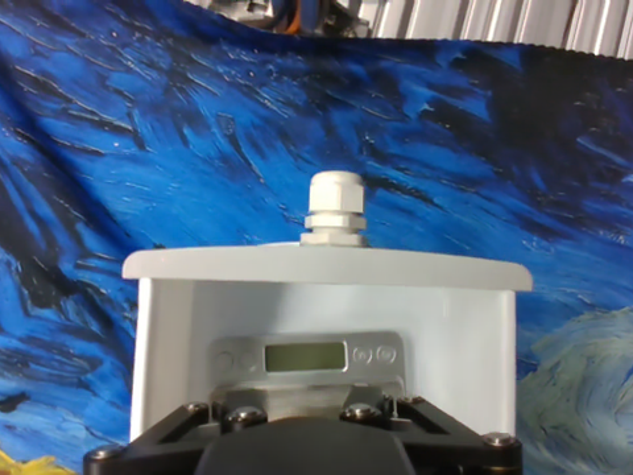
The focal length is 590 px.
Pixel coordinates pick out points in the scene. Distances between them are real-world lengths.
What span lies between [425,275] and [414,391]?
0.099 meters

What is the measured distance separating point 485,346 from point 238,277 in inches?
4.45

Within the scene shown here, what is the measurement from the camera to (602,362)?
0.434m

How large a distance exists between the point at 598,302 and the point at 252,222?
258mm

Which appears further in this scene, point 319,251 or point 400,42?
point 400,42

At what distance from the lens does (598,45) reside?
443mm

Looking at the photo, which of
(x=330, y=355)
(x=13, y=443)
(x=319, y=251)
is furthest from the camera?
(x=13, y=443)

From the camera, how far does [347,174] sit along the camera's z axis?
0.886 ft

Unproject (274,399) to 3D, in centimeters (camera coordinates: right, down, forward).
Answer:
(-2.1, 8.3, 30.8)

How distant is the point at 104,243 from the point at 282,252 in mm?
213

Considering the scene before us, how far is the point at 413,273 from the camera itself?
0.244 m

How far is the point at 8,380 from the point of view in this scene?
420 mm

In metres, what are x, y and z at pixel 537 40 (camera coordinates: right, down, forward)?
(0.163, -0.146, 0.441)

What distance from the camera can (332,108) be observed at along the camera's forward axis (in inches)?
17.15

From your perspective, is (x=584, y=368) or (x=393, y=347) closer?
(x=393, y=347)

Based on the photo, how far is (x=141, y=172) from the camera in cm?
43.0

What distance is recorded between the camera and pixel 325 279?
0.796 ft

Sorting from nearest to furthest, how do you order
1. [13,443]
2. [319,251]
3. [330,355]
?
[319,251] < [330,355] < [13,443]

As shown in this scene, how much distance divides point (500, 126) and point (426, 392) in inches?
8.58

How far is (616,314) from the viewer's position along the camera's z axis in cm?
43.6

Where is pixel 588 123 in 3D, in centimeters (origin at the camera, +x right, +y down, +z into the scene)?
(20.1, -8.4, 44.2)

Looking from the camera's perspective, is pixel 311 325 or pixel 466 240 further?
pixel 466 240

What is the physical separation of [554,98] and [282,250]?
295mm
